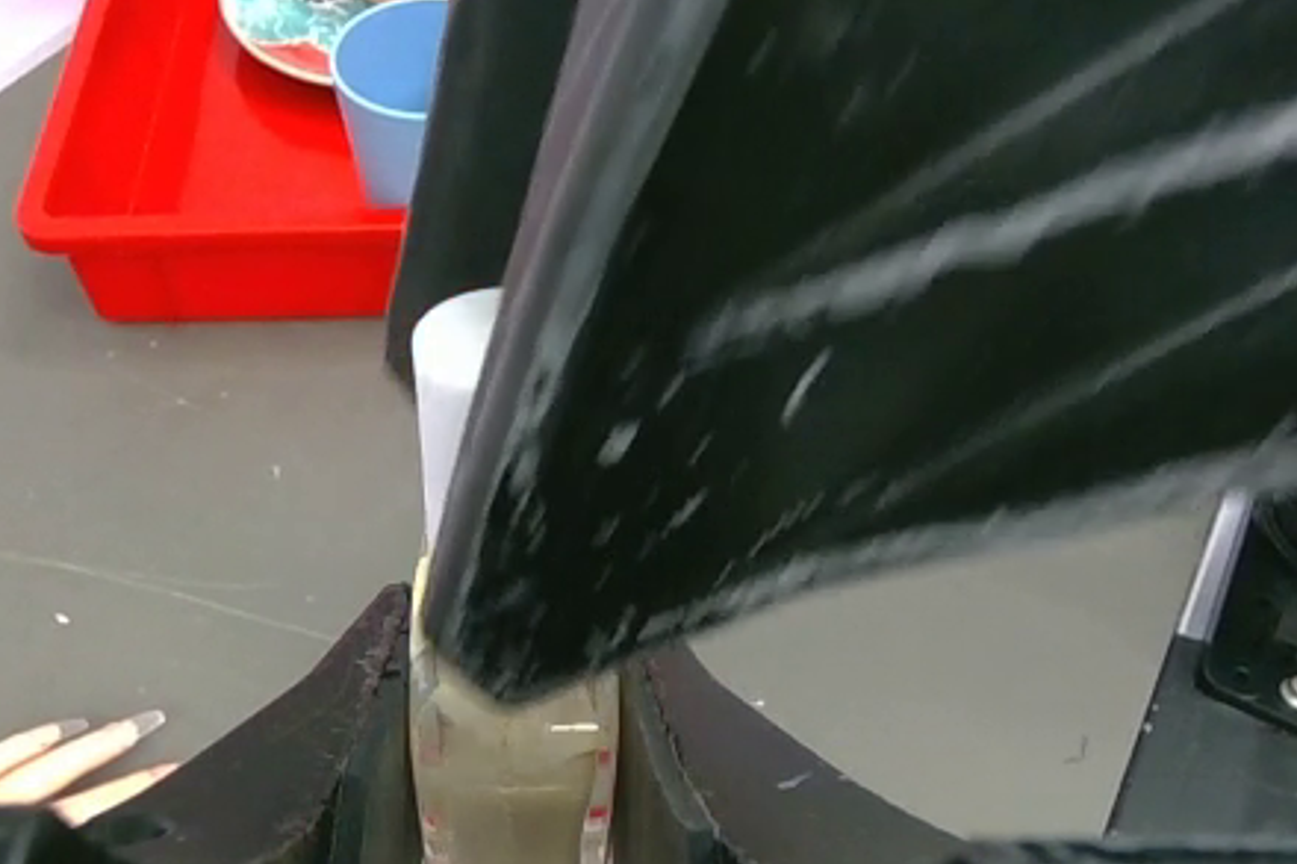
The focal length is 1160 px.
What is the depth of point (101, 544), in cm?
51.4
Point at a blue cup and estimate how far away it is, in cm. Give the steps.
Location: (387, 51)
Edge pixels: (362, 185), (394, 2)
Span in the image = √((394 - 362)² + (185 - 2)²) = 186 px
True span ≈ 8.5 cm
Distance = focal length × true span / span in the image = 1160 × 8.5 / 186 = 53.0 cm
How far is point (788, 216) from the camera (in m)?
0.06
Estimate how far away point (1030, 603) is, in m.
0.49
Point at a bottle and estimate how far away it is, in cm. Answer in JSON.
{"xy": [511, 779], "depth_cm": 11.1}
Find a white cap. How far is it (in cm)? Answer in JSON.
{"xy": [452, 331], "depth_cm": 9.7}
